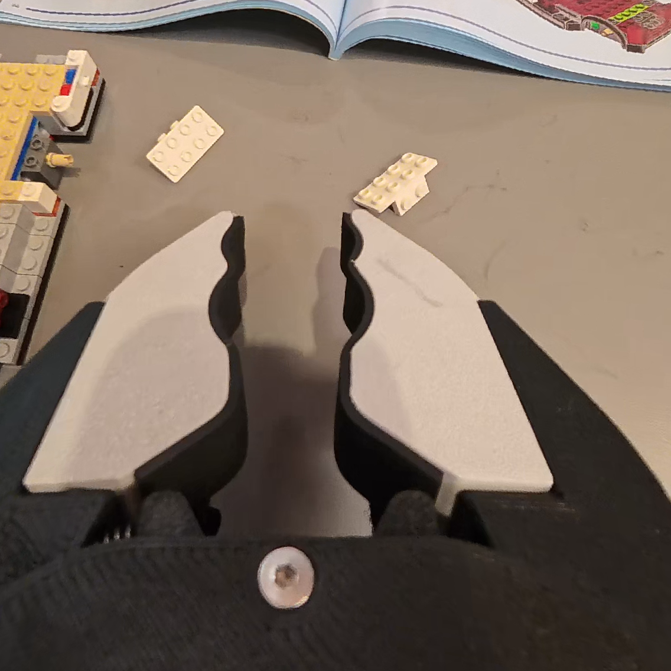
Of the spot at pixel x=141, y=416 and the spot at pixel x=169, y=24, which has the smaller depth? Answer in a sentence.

That would be the spot at pixel x=141, y=416.

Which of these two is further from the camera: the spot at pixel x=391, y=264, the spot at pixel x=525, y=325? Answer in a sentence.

The spot at pixel x=525, y=325 is the more distant one.

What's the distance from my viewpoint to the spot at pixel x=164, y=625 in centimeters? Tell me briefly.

5.1 cm.

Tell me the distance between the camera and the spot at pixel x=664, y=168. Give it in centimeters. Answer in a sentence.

I'd say 18.9 cm.

